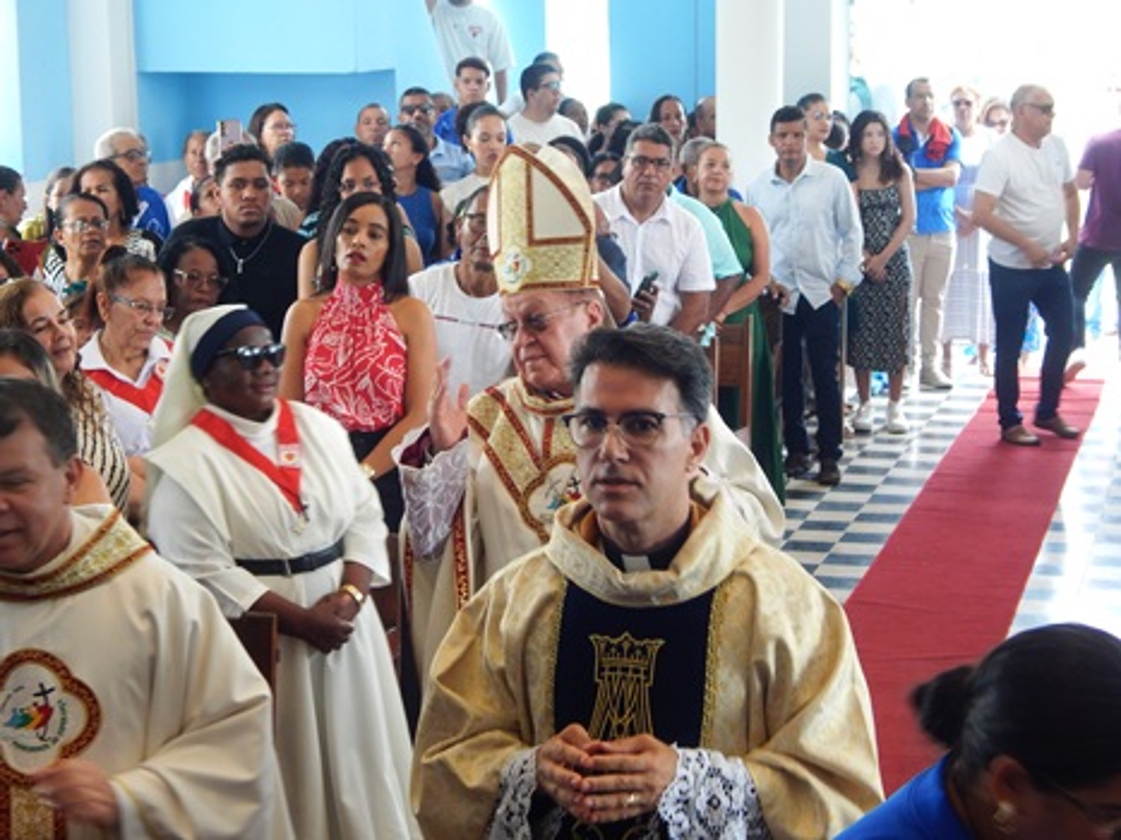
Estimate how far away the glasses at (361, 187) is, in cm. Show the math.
Edges: (338, 188), (381, 185)
Actual span ≈ 15.2 cm
Span in pixels = √((381 − 338)² + (188 − 185)²) = 43 px
Focal length ≈ 2430 px
Depth = focal length × actual span / span in pixels = 2430 × 15.2 / 43 = 859.0 cm
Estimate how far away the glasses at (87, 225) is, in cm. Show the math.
Edges: (60, 228), (107, 223)
Actual span ≈ 15.7 cm
Span in pixels = √((107 − 60)² + (228 − 223)²) = 47 px
Depth = focal length × actual span / span in pixels = 2430 × 15.7 / 47 = 811.7 cm
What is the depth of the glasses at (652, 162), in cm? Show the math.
Edges: (629, 162), (670, 163)
Actual span ≈ 14.5 cm
Span in pixels = √((670 − 629)² + (163 − 162)²) = 41 px
Depth = focal length × actual span / span in pixels = 2430 × 14.5 / 41 = 859.4 cm
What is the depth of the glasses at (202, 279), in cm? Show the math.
Edges: (173, 274), (225, 280)
Actual span ≈ 15.6 cm
Span in pixels = √((225 − 173)² + (280 − 274)²) = 52 px
Depth = focal length × actual span / span in pixels = 2430 × 15.6 / 52 = 729.0 cm
